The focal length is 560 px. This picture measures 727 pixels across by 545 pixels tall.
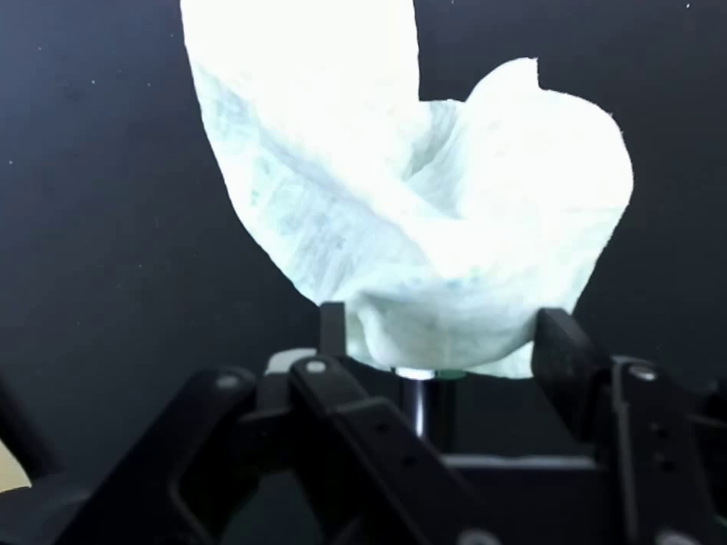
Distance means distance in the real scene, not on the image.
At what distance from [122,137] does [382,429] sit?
0.274 m

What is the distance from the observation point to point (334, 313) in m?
0.152

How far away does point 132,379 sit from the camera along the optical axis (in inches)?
13.98

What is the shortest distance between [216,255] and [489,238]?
0.722ft

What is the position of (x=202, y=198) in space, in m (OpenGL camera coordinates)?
(-0.093, 0.043, -0.325)

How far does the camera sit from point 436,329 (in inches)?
6.44

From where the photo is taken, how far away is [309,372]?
12.0 centimetres

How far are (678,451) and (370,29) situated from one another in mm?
248

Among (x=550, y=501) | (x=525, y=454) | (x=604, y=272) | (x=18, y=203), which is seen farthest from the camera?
(x=525, y=454)

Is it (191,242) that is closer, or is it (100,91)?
(100,91)

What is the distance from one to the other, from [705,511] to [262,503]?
0.366 m

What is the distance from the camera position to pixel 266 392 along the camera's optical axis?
0.395 ft

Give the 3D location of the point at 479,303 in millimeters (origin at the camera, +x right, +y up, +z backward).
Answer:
(31, -8, -155)

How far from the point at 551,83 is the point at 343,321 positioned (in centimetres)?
24.3

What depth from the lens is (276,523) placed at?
404mm

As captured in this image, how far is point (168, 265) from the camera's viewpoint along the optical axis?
334mm

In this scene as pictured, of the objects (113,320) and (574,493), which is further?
(113,320)

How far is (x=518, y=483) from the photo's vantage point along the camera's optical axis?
9.2 cm

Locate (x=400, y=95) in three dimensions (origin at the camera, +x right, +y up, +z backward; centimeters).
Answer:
(1.9, 9.3, -29.8)

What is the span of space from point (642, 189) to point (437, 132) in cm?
14.6

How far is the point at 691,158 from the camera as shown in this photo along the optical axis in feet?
1.148

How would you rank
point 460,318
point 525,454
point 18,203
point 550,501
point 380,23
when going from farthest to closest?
point 525,454 → point 18,203 → point 380,23 → point 460,318 → point 550,501

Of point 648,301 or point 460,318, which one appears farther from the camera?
point 648,301
